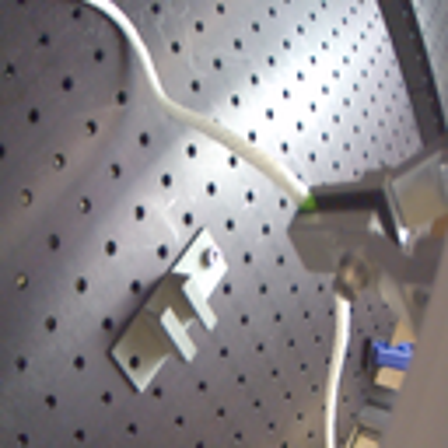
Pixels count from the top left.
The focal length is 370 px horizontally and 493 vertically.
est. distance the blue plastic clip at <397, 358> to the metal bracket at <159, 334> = 27.8 centimetres
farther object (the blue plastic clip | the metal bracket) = the blue plastic clip
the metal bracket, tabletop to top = 2.9 centimetres
